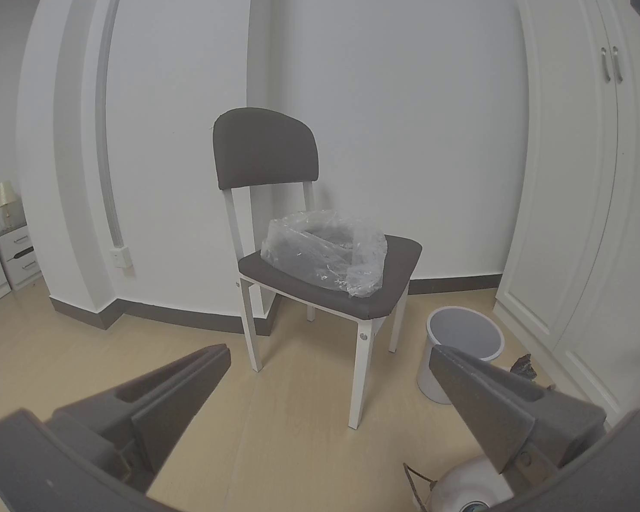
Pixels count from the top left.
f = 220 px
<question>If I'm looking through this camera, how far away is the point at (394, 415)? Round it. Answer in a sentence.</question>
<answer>The depth is 56 centimeters.</answer>
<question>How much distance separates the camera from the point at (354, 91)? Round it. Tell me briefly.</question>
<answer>Roughly 75 centimeters.</answer>
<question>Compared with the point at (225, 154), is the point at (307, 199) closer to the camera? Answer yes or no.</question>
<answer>no</answer>
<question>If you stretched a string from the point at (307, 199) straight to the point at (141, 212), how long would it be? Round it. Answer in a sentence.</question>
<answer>They're about 64 centimeters apart.</answer>
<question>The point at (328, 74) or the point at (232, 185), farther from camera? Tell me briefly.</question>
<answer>Farther: the point at (328, 74)</answer>
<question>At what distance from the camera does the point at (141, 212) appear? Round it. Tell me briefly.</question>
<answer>Around 70 centimeters.</answer>
